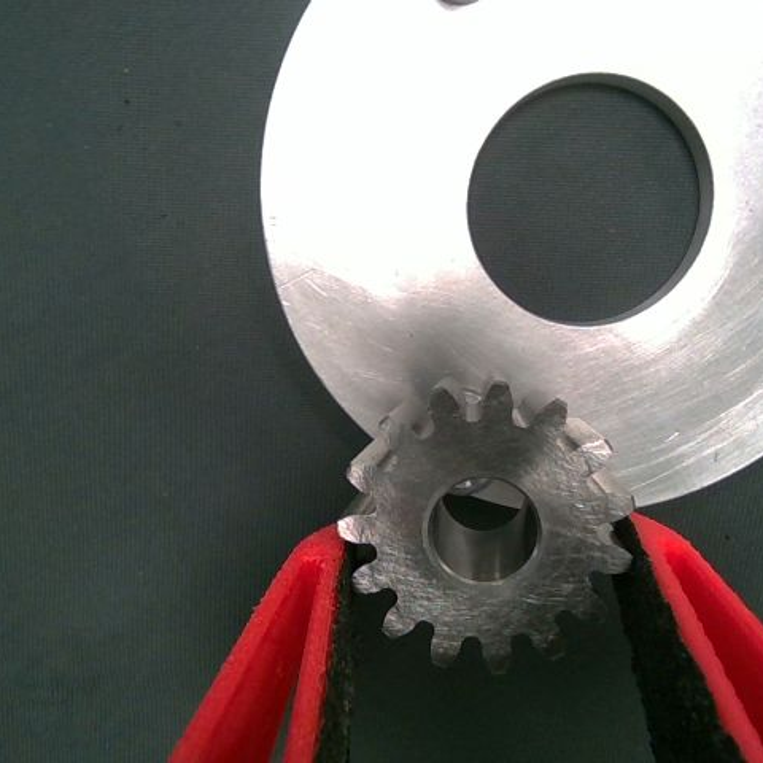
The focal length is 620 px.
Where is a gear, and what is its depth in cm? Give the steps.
Position in the image: (496, 584)
Edges: (386, 633), (575, 420)
Apparent size = √((575 − 386)² + (633 − 420)²) = 285 px
True size ≈ 4.1 cm
Distance = focal length × true size ÷ apparent size = 620 × 4.1 ÷ 285 = 8.9 cm
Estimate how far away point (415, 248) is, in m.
0.126
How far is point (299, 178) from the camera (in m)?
0.123
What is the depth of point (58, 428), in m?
0.145
